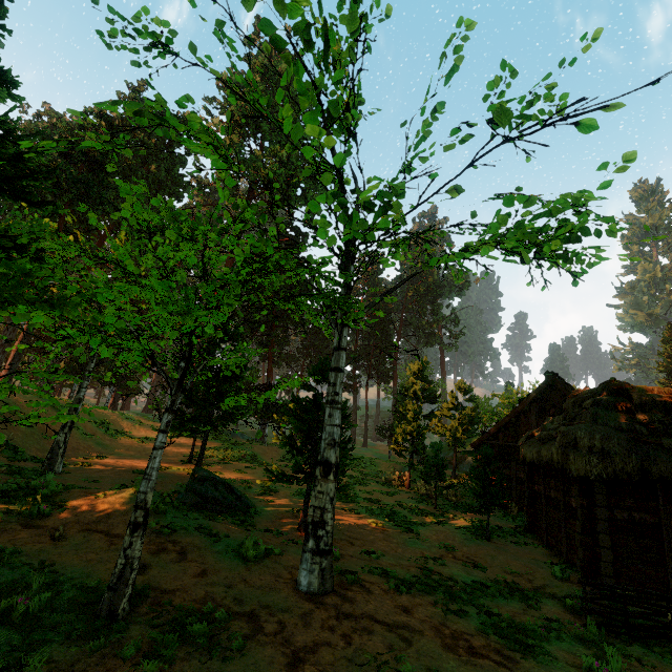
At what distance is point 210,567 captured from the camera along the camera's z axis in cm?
732

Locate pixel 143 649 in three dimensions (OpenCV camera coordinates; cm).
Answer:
(-267, 434, 465)

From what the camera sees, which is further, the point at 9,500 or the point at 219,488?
the point at 219,488

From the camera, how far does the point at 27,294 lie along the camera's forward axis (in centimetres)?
503

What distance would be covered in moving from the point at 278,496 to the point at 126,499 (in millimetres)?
8436

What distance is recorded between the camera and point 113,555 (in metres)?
7.22

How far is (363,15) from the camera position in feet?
19.8

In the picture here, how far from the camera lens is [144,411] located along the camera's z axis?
48.8 meters

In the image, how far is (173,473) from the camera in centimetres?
1830

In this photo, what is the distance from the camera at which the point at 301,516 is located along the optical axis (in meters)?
12.1

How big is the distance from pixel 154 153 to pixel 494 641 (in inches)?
1868

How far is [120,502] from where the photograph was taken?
31.8 ft

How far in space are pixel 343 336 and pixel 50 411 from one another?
22673 mm

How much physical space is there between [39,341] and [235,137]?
44.1 metres

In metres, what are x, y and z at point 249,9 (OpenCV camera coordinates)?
(-1.45, -5.47, 5.63)

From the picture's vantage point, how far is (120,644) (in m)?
4.72

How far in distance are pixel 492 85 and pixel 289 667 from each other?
11.4 metres

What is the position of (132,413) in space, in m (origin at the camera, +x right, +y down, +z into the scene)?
(-27.83, 10.57, 46.03)

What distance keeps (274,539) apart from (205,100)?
166 ft

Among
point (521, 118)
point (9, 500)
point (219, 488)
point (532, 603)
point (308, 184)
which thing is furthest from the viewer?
point (308, 184)

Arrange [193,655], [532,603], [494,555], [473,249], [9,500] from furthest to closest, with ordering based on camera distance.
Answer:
[494,555] > [9,500] > [532,603] > [473,249] > [193,655]

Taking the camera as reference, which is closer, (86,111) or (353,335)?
(86,111)
